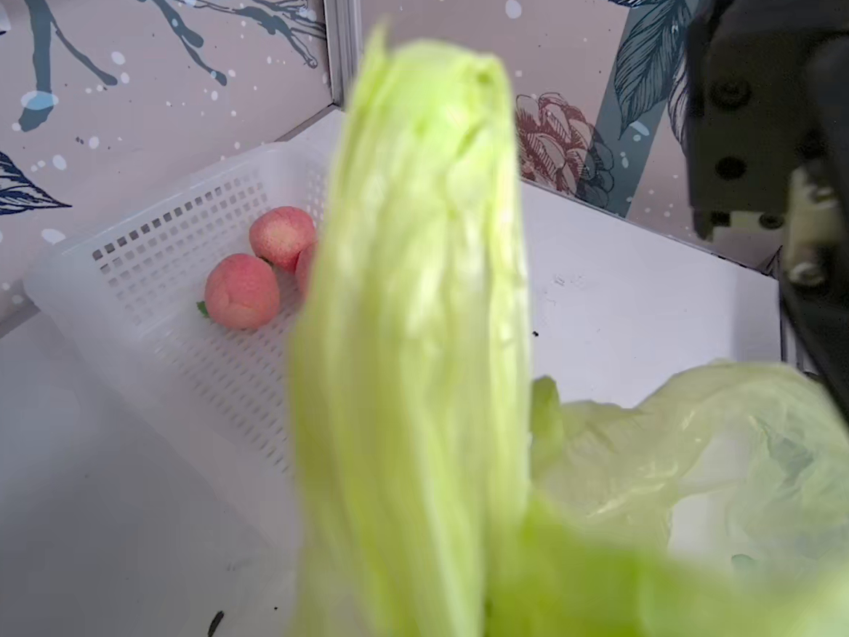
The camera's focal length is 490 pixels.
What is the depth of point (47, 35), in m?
0.464
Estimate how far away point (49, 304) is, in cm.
36.0
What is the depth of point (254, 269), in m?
0.458
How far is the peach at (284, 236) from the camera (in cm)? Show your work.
Physical size ≈ 5.2 cm
Edges: (259, 218), (303, 249)
Size in pixels = √((303 − 259)² + (249 − 218)²) = 54 px
Distance from the camera = focal length × physical size / size in pixels = 490 × 5.2 / 54 = 47.2 cm
